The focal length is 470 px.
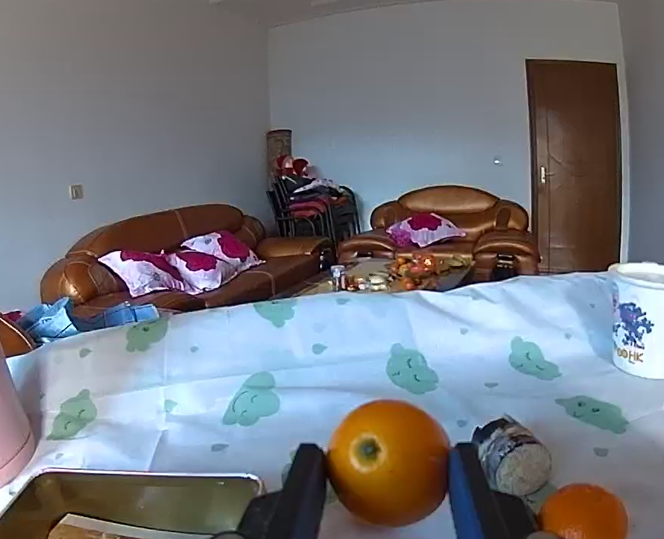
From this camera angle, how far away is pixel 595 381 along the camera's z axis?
361mm

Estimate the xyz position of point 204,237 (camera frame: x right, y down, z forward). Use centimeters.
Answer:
(-86.4, -23.1, 309.2)

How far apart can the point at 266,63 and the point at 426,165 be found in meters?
2.047

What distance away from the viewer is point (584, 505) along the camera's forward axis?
0.171m

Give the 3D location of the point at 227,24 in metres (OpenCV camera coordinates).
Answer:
(-1.041, -2.367, 3.959)

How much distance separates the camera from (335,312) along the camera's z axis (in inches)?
17.77

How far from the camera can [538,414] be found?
0.314 metres

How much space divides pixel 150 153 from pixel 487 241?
8.501 feet

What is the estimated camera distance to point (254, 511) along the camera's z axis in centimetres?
8.8

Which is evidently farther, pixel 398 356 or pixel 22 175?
pixel 22 175

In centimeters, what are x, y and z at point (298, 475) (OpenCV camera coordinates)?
(-0.8, 4.6, 9.7)

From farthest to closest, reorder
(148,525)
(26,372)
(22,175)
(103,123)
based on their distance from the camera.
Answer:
(103,123) → (22,175) → (26,372) → (148,525)

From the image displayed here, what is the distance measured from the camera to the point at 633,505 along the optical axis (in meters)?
0.197

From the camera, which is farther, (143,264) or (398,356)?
(143,264)

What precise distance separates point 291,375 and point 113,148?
9.992 ft

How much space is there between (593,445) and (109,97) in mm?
3362

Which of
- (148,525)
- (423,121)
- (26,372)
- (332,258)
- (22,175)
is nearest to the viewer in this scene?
(148,525)

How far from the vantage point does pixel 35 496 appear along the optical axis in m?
0.205

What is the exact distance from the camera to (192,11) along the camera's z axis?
11.453 feet

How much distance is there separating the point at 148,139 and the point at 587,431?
3484mm

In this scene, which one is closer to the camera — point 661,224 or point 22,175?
point 22,175

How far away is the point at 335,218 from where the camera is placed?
4.147 meters

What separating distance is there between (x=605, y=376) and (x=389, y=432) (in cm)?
35.8
